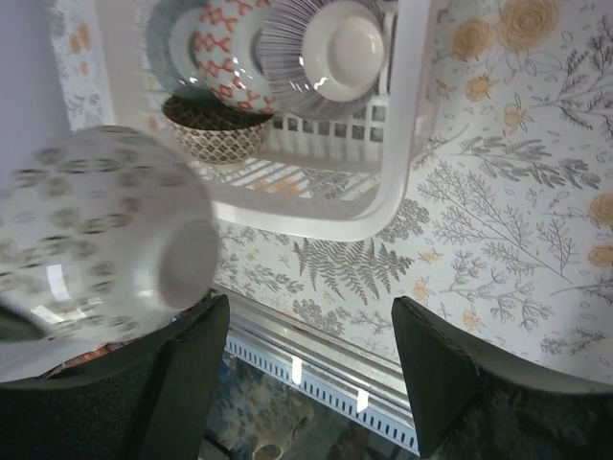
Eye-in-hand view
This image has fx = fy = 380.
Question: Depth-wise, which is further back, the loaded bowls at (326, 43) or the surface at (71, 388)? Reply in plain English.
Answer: The farther one is the loaded bowls at (326, 43).

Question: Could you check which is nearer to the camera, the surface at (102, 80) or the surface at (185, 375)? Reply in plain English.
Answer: Pretty sure it's the surface at (185, 375).

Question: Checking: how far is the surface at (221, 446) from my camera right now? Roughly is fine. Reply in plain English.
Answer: About 80 cm from the camera.

